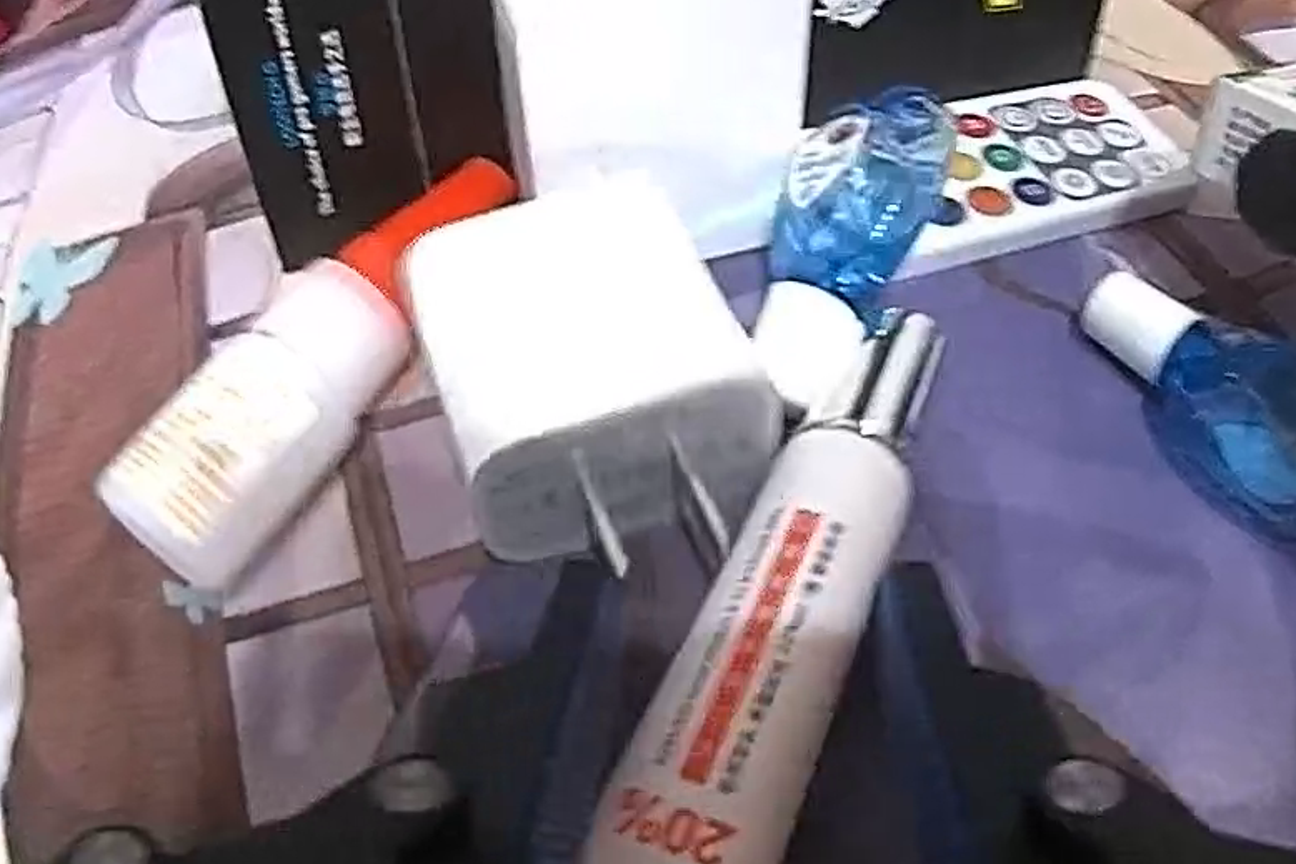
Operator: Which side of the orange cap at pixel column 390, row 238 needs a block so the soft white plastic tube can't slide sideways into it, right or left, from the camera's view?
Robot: right
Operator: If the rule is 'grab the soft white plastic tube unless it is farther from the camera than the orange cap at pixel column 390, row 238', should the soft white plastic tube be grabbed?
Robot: yes
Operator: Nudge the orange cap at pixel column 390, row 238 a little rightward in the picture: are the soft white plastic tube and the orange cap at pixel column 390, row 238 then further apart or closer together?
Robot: closer together
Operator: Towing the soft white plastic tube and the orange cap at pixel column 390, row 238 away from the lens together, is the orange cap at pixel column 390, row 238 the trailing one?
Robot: no
